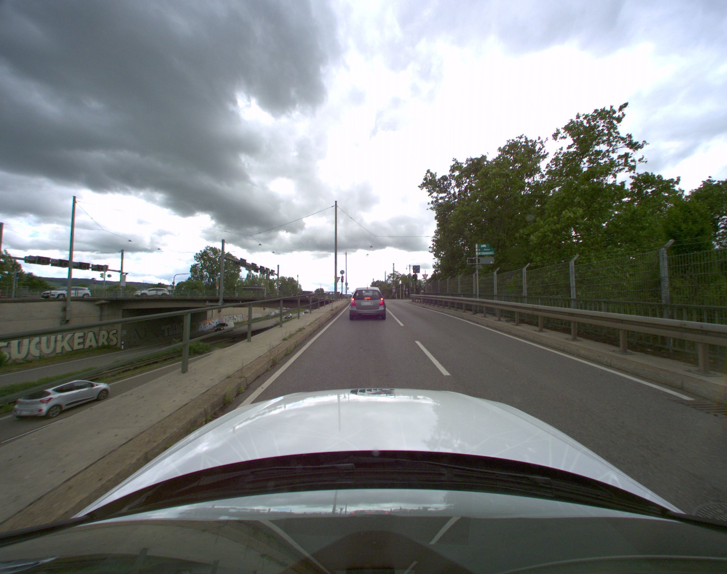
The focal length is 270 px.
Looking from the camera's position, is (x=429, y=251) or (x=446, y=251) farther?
(x=429, y=251)

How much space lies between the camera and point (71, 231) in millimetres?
31260

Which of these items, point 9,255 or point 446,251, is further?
point 9,255

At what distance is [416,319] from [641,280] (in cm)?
785

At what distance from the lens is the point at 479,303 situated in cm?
1266

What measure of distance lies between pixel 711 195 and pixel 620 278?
163 feet

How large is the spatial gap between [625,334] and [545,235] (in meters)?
7.62

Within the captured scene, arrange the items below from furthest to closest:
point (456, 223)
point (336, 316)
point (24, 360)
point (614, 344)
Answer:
point (24, 360) → point (456, 223) → point (336, 316) → point (614, 344)

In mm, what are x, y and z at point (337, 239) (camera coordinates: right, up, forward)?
(-3661, 5392, 32188)

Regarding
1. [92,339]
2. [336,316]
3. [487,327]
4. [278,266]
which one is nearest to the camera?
[487,327]

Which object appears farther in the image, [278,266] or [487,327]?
[278,266]

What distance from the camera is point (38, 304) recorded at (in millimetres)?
28354

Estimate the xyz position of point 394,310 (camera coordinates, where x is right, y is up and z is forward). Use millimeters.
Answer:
(1752, -1664, 18366)

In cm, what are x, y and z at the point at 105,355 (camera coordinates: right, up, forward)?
(-3104, -813, 3204)

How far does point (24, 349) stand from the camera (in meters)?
27.2

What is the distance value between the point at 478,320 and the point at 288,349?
8333mm

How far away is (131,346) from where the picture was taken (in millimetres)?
38637

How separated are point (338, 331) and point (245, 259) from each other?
3867 centimetres

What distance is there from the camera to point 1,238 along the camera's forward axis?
38428mm

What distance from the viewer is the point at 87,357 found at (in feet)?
100

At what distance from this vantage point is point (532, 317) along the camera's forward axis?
9863 millimetres

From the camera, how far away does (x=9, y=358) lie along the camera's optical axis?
26028 mm

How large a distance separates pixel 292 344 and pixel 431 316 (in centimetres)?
897
